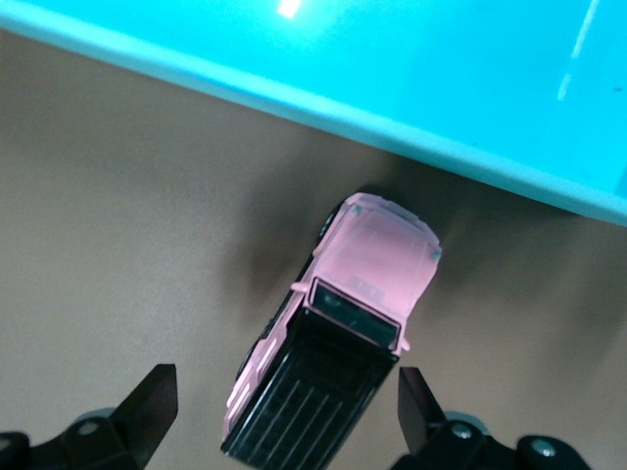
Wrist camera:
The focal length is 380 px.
**Between the pink jeep toy at pixel (333, 372) and the turquoise bin at pixel (411, 58), what's the distance? Use m. Reply in plain English.**
Measured in 3D, the distance from the pink jeep toy at pixel (333, 372) to the turquoise bin at pixel (411, 58) is 0.145 metres.

**Which object lies further away from the lens, the spot at (470, 254) or the pink jeep toy at pixel (333, 372)? Reply in plain English.**
Between the pink jeep toy at pixel (333, 372) and the spot at (470, 254), the one that lies farther from the camera is the spot at (470, 254).

**Is the turquoise bin at pixel (411, 58) at less than 0.3 metres from the camera?**
Yes.

**I want to know how far the spot at (442, 346) is from the camera. Use m. Reply in plain English.**
The depth of the spot at (442, 346) is 0.199 metres.

